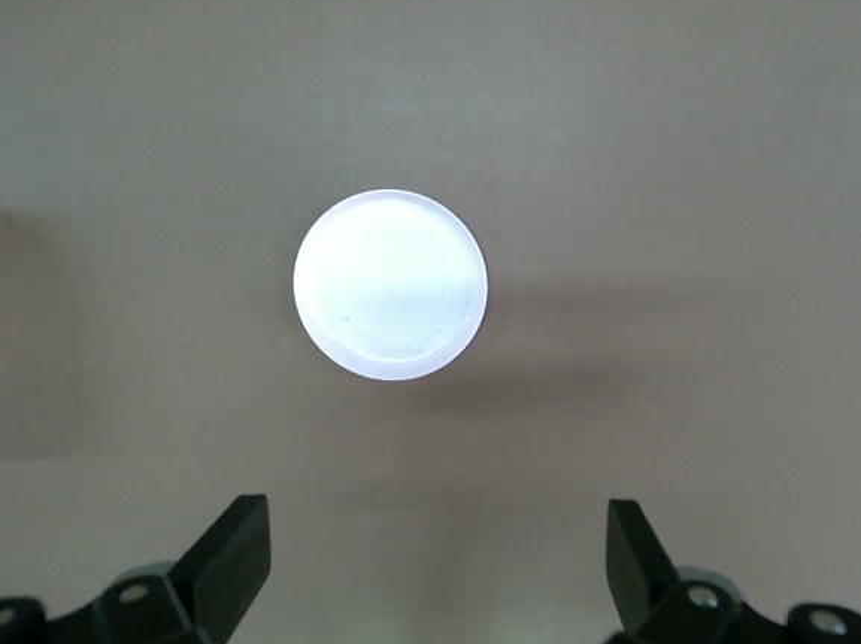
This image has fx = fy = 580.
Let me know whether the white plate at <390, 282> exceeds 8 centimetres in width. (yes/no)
Yes
